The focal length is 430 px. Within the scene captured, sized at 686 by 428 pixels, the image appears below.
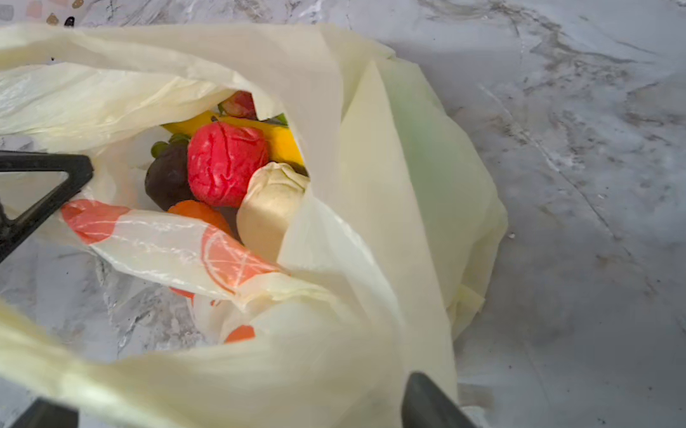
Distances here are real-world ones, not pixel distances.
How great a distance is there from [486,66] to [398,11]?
0.107 meters

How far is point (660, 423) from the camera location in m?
0.260

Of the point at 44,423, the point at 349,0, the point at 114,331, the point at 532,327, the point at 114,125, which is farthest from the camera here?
the point at 349,0

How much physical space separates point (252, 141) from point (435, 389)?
0.260 meters

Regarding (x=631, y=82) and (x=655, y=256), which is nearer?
(x=655, y=256)

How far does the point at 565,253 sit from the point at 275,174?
0.606 feet

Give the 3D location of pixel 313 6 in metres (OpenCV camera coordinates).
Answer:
(-0.034, -0.216, 0.459)

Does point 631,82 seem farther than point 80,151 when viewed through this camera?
Yes

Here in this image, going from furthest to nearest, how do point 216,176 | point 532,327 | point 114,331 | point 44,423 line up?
point 114,331, point 216,176, point 532,327, point 44,423

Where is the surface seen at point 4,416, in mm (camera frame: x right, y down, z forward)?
(-308, 175, 353)

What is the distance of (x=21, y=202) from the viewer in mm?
220

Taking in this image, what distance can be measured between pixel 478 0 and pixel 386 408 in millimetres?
368

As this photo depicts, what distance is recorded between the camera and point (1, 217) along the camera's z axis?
0.208 meters

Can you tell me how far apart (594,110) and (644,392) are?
163mm

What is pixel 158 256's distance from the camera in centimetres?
21.7

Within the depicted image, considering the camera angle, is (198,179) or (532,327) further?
(198,179)

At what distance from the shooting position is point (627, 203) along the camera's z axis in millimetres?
303

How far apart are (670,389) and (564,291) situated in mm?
55

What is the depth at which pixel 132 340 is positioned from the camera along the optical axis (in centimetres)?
35.0

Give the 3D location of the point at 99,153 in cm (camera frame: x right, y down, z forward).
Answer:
(-15.6, -3.5, 24.5)

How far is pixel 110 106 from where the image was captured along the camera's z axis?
0.226m

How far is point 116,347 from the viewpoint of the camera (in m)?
0.351

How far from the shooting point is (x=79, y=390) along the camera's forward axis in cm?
7.2
